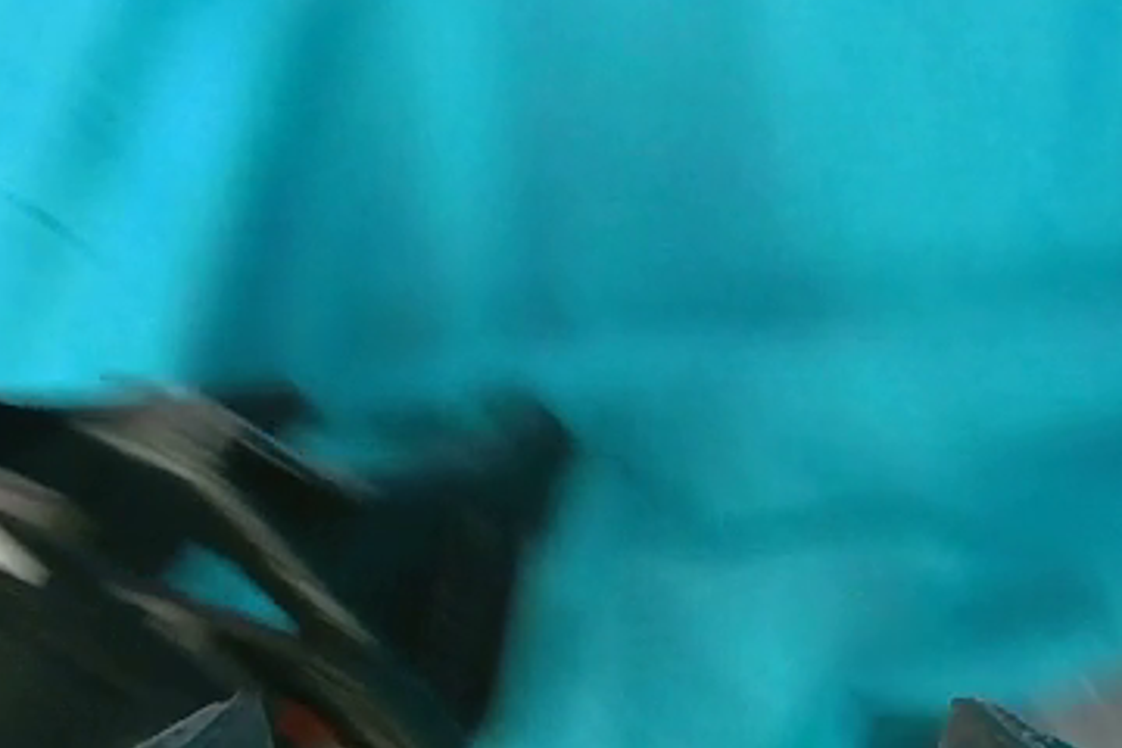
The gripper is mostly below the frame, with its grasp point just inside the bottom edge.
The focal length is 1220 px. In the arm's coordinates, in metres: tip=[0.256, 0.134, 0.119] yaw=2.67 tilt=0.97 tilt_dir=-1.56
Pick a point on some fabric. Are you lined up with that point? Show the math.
Fabric: at (980, 210)
Spot straight below the gripper: (914, 642)
Error right in the picture ≈ 0.012 m
Error up in the picture ≈ 0.081 m
Picture right, in the arm's axes = (cos(yaw), sin(yaw)) = (cos(2.67), sin(2.67)) = (-0.891, 0.454)
Picture up, in the arm's axes = (-sin(yaw), cos(yaw)) = (-0.454, -0.891)
Move = error right × picture right + error up × picture up = 0.012 × (-0.891, 0.454) + 0.081 × (-0.454, -0.891) = (-0.047, -0.067) m
New position = tip + move = (0.256, 0.134) + (-0.047, -0.067) = (0.209, 0.067) m
Length of the move = √((-0.047)² + (-0.067)²) = 0.082 m
Lined up (within 0.02 m)? 0.082 ≥ 0.02, so no
